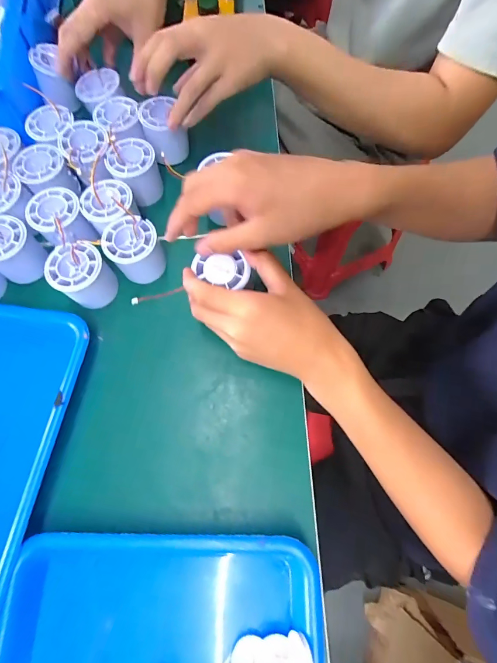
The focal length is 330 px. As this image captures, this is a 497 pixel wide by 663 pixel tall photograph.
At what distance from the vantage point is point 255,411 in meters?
0.33

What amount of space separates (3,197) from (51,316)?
0.459ft

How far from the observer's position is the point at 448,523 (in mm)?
264

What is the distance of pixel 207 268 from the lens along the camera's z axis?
0.31 m

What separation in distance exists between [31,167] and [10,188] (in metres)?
0.03

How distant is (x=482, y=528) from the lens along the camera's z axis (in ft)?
0.86

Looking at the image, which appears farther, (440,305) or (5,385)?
(440,305)

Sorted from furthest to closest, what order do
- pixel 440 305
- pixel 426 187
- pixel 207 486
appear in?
pixel 440 305 → pixel 207 486 → pixel 426 187

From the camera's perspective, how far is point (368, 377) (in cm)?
29.1

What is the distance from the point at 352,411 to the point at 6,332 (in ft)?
1.17

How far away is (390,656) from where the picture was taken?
70.3 centimetres

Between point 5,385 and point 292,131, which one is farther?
point 292,131

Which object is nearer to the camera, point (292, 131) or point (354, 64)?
point (354, 64)

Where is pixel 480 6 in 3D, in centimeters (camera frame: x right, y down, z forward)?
(23.8, -33.3, 33.8)

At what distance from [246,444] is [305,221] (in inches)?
8.33

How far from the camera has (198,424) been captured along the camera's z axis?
0.33m

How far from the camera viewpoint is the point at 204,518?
0.30 metres

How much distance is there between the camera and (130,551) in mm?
275

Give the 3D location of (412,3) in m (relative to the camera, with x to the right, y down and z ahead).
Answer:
(0.205, -0.410, 0.411)

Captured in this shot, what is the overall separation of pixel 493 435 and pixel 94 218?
430 mm

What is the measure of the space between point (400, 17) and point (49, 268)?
535mm

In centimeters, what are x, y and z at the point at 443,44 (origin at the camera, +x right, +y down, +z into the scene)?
(22.3, -32.8, 37.6)

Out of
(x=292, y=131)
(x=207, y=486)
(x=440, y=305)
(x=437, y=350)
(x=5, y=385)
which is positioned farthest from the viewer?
(x=292, y=131)
